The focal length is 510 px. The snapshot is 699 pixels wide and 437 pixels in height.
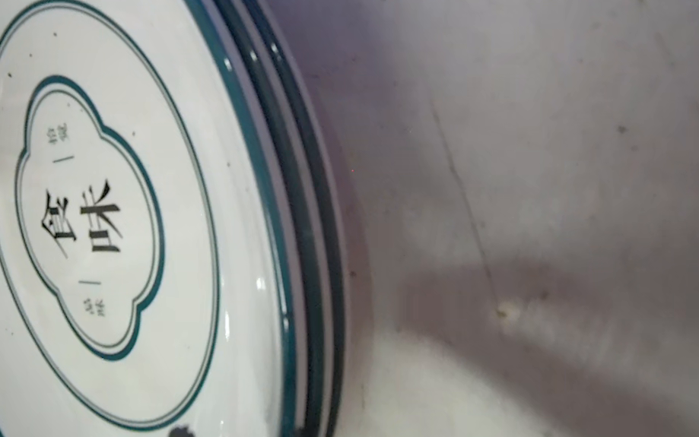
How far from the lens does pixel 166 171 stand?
0.125 meters

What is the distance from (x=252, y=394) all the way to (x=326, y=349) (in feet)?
0.123

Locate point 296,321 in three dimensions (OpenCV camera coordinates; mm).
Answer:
(-10, 17, 91)

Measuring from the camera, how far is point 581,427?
110 millimetres

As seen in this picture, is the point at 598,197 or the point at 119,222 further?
the point at 119,222

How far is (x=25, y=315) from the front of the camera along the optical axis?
0.605 ft

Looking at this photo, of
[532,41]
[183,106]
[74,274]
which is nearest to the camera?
[532,41]

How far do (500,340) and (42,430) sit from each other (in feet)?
0.559

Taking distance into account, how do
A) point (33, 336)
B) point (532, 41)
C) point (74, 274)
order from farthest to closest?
1. point (33, 336)
2. point (74, 274)
3. point (532, 41)

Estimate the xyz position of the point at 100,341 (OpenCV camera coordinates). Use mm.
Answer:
(-84, 39, 163)

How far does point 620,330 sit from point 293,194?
60mm

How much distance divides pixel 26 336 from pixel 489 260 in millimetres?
176

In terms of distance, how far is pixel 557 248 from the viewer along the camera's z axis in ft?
0.334

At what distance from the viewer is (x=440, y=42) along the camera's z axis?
99mm

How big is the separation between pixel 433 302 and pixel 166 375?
0.269ft

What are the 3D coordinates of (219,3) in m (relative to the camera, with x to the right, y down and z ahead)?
(-0.023, -0.035, 0.084)

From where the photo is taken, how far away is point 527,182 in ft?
0.329

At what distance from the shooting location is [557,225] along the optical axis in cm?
10.1

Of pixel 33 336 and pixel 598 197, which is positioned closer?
pixel 598 197

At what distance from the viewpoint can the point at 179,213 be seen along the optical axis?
5.01 inches

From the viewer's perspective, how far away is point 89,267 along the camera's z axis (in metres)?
0.156

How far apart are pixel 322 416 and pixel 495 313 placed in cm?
3.9

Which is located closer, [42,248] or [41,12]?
[41,12]
